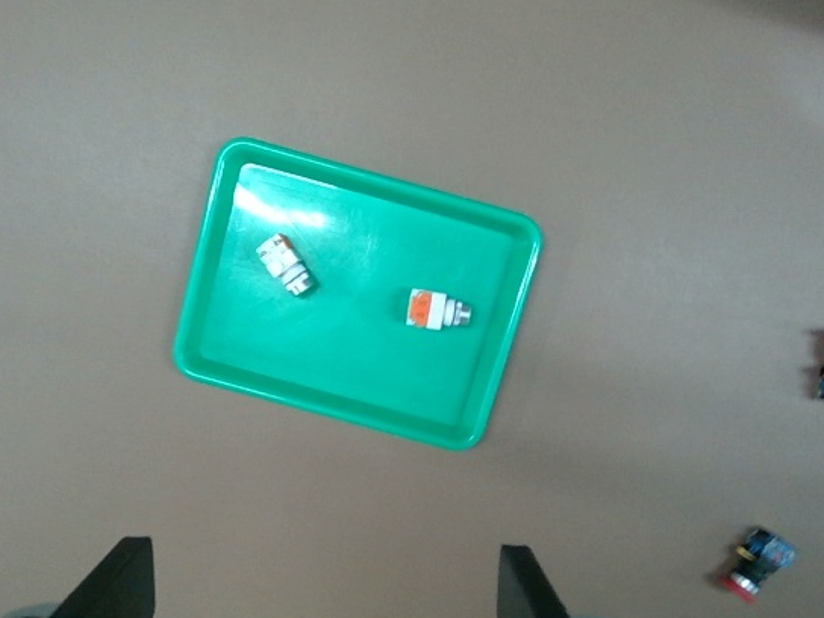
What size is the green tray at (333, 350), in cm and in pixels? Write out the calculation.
Physical size ≈ 33.7 cm
Opposite edges: (195, 252), (512, 338)
Apparent size = √((512 − 195)² + (338 − 252)²) = 328 px
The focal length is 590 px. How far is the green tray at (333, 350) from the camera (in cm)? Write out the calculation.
Depth = focal length × physical size / apparent size = 590 × 33.7 / 328 = 60.6 cm
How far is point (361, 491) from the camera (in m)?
0.659
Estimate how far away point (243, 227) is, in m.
0.615
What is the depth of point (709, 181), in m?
0.598
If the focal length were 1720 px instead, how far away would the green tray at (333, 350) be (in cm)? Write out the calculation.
Depth = focal length × physical size / apparent size = 1720 × 33.7 / 328 = 176.7 cm
